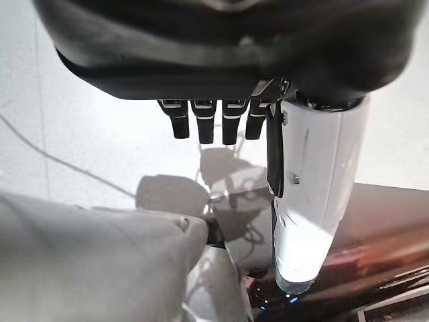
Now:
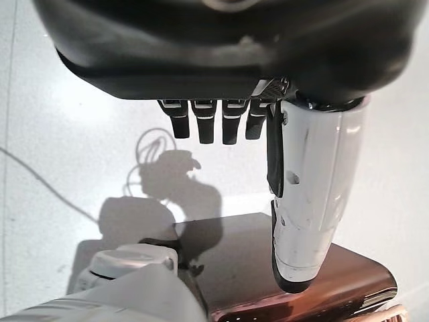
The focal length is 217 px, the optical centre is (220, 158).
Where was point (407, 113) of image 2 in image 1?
out of view
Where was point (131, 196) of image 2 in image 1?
[164, 175]
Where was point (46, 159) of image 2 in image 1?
[80, 151]
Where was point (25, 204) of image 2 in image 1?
[67, 195]
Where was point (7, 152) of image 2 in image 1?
[46, 149]
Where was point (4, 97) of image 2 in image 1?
[37, 99]
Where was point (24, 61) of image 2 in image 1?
[48, 63]
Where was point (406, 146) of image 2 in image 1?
out of view
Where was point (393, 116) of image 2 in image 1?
out of view
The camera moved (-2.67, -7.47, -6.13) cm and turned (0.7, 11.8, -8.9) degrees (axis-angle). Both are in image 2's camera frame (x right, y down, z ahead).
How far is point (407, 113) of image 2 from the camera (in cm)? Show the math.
In image 1: out of view, so can't triangulate
Depth ≈ 88.0 cm
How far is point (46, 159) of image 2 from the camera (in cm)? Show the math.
In image 1: (80, 151)
Lens distortion: small
Without the rotation = (80, 151) rotated by (-0.7, -11.8, 8.9) degrees = (10, 123)
Disparity in x = 10 − 46 = -36 px
Pixels from centre = 10 − 220 = -210 px
Depth = (focal length × move right − pixels from centre × move ahead) / disparity = (217 × (-2.67) − (-210) × (-6.13)) / (-36) = (-579.39 − 1287.3) / (-36) = -1866.69 / (-36) = 51.9 cm
